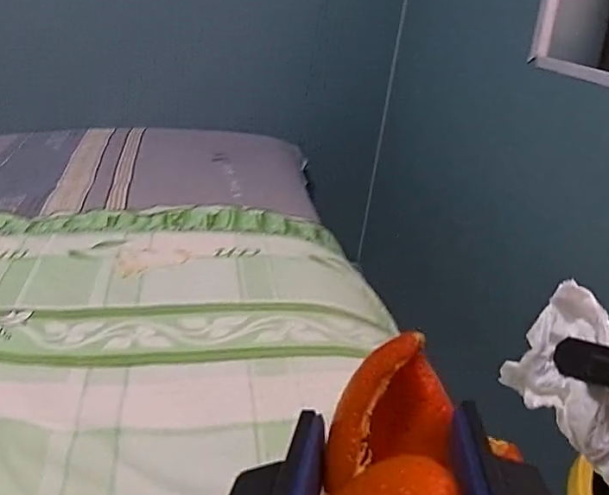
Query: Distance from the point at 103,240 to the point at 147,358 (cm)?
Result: 29.4
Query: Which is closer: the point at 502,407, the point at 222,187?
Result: point at 502,407
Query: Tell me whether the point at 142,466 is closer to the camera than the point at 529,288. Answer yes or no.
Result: Yes.
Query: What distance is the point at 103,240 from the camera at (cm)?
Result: 76.4
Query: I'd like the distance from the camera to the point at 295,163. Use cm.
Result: 150.8
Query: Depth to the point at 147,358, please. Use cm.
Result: 53.7
